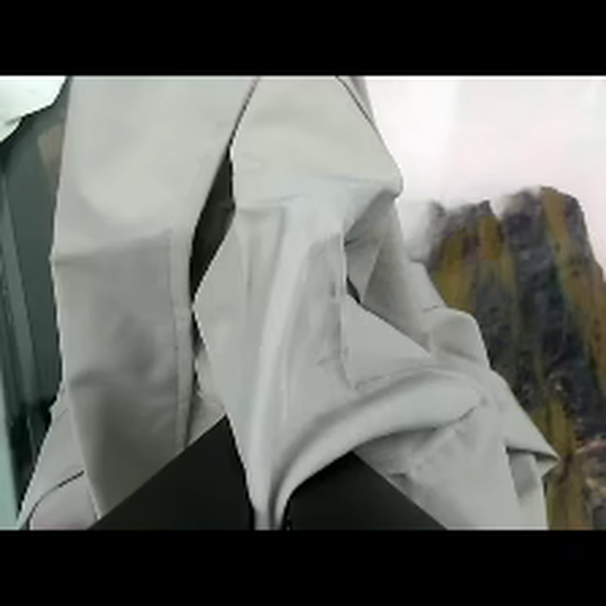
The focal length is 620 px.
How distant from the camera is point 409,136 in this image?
618 millimetres

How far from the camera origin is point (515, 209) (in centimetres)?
56.4

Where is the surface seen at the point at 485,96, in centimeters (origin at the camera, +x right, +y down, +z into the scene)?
(22.8, -24.6, 63.7)

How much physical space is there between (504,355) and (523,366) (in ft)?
0.054

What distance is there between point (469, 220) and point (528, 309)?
10.1cm

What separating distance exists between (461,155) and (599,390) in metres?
0.258

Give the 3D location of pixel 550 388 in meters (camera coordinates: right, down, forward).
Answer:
(0.224, 0.040, 0.484)

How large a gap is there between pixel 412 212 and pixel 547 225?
0.118 m

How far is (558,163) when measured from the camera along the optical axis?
585mm

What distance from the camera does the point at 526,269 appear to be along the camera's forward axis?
1.745 ft

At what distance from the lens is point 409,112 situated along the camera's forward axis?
0.637 metres

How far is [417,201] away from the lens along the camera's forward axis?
1.887 ft

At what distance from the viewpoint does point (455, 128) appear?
61.9cm

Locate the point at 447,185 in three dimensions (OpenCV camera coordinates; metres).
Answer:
(0.174, -0.142, 0.583)

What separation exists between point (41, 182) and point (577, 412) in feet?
1.744

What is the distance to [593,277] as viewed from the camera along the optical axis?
0.526 meters

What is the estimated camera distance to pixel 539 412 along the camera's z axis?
1.564ft

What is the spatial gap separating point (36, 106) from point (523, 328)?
0.546 meters
